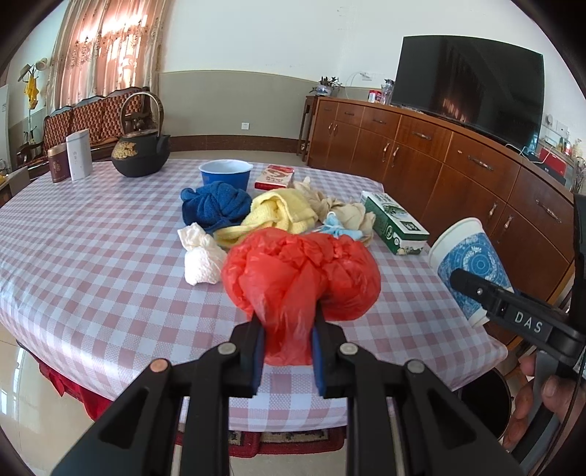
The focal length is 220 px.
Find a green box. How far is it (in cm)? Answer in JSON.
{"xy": [396, 227], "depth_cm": 27.5}
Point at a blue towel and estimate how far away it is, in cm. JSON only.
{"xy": [214, 206], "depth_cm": 25.8}
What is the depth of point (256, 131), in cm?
238.5
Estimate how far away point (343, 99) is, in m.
1.492
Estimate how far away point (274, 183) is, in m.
0.327
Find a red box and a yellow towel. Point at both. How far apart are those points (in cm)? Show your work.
Red box: pixel (275, 178), depth ≈ 35.4 cm
Yellow towel: pixel (278, 216), depth ≈ 23.5 cm
Difference across the image ≈ 8.3 cm
Depth difference = 35.4 − 23.5 = 11.9 cm
Distance = √(difference across the image² + depth difference²) = √(8.3² + 11.9²) = 14.5 cm
